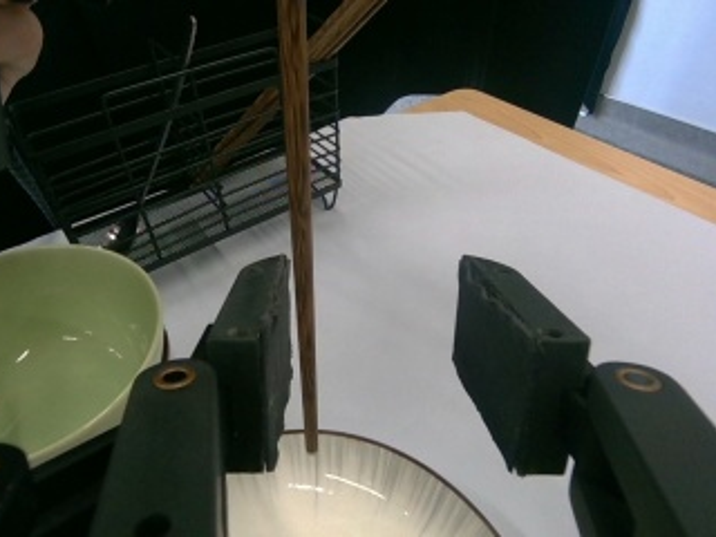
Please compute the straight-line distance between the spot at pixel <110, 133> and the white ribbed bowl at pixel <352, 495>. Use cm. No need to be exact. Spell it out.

Twenty-three centimetres.

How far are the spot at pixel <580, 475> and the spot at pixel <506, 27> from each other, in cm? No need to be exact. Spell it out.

One hundred fifty-four centimetres.

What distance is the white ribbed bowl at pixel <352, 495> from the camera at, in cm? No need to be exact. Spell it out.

Twenty-two centimetres.

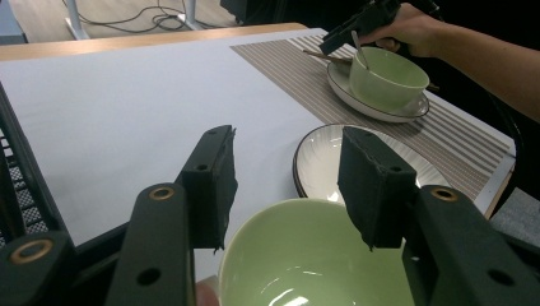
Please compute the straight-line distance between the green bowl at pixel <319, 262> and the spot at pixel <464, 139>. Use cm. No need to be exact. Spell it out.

Forty-one centimetres.

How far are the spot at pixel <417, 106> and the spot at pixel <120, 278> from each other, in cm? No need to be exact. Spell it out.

Forty-nine centimetres.

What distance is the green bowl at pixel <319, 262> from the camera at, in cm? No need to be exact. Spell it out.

Nineteen centimetres.

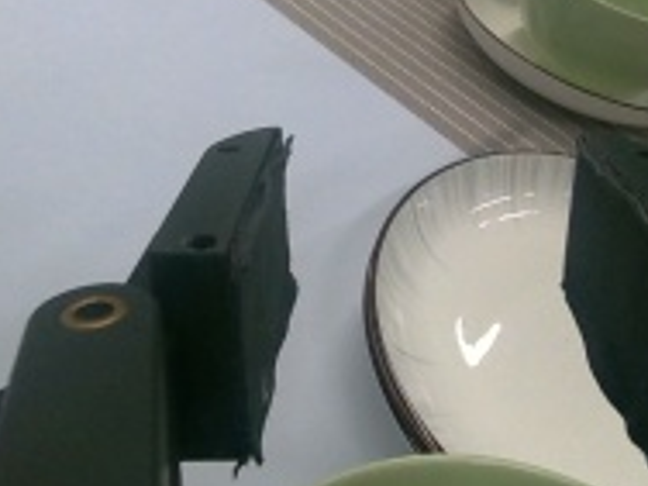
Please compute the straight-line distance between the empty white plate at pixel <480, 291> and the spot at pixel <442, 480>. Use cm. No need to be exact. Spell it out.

Fourteen centimetres.

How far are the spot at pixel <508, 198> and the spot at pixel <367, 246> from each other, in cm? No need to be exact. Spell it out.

Six centimetres.

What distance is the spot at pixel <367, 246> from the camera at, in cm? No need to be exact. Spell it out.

Thirty-one centimetres.

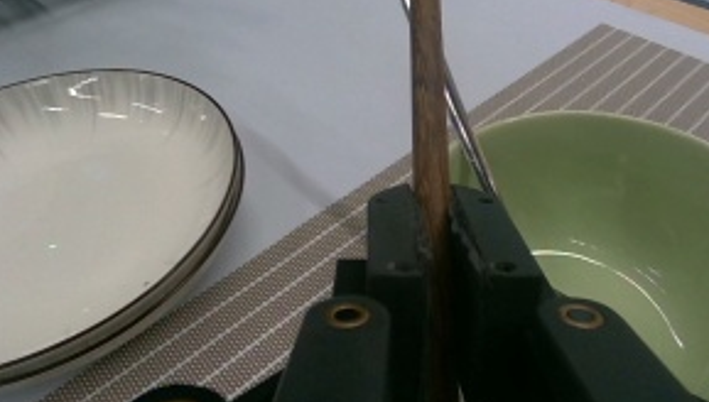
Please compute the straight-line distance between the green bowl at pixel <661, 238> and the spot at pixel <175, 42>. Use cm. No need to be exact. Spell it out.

Thirty-five centimetres.

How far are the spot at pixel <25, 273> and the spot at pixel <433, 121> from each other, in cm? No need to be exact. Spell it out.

Twenty-two centimetres.

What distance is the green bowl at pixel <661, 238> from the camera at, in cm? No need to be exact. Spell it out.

Nineteen centimetres.

